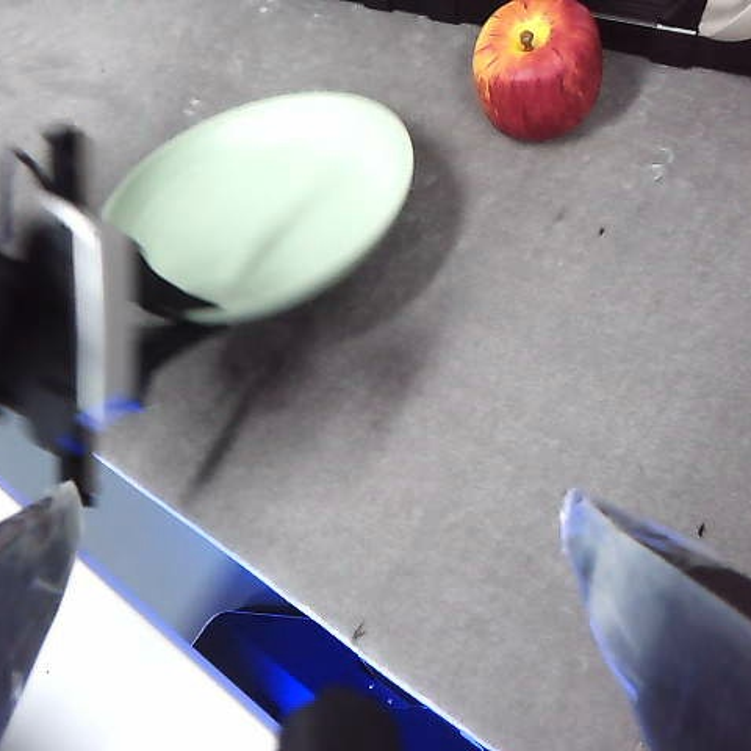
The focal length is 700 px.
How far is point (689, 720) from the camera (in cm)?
9.8
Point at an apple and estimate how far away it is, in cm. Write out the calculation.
Location: (537, 66)
Edge pixels: (473, 71), (601, 71)
Apparent size = 601 − 473 = 128 px
Physical size ≈ 6.6 cm
Depth = focal length × physical size / apparent size = 700 × 6.6 / 128 = 36.1 cm
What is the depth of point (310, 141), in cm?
46.6
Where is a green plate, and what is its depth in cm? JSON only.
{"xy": [269, 194], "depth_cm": 46.1}
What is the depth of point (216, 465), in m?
0.400
